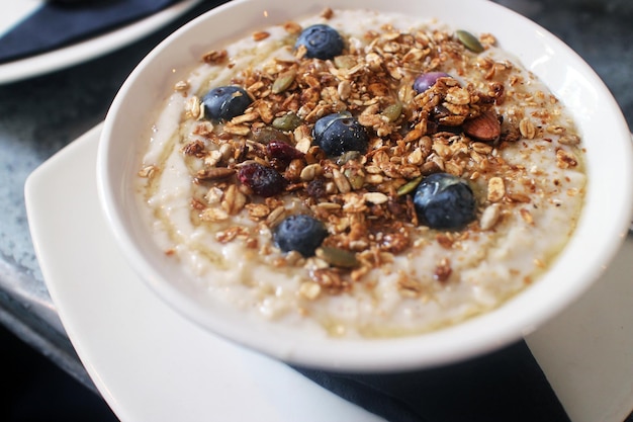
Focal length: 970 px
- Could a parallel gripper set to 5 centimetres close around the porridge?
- No.
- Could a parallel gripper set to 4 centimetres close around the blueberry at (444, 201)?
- Yes.
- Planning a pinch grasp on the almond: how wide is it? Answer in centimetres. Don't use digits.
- One centimetre.
